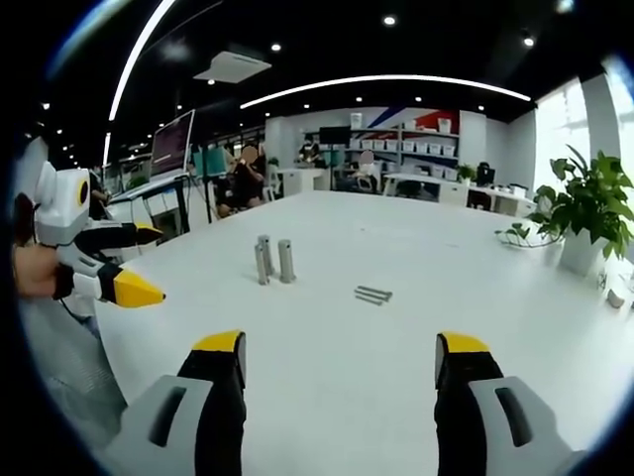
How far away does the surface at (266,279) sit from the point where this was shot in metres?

0.32

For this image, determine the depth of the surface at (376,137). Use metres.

5.01

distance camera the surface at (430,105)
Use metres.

4.22

